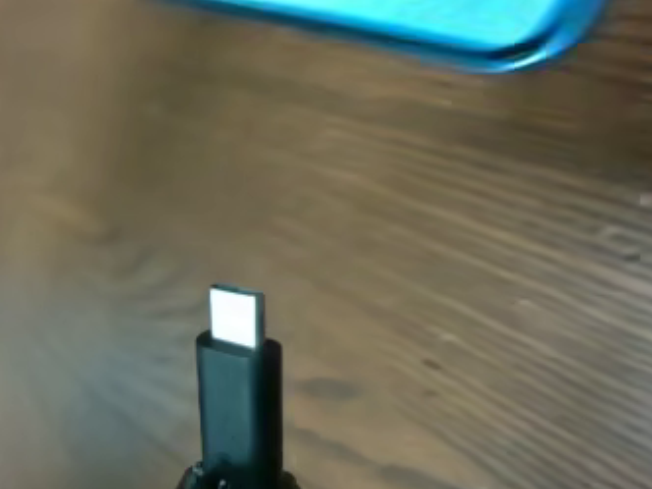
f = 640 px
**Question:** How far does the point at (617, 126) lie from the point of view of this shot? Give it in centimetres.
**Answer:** Around 16.7 centimetres

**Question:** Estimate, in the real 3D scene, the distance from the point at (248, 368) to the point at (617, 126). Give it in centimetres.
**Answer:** Around 12.6 centimetres

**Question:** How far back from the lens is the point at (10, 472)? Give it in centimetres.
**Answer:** Around 37.1 centimetres

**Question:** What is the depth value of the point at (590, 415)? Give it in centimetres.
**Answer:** Around 16.0 centimetres

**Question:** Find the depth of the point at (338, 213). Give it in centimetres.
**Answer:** Around 22.4 centimetres

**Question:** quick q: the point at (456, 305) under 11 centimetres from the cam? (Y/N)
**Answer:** N

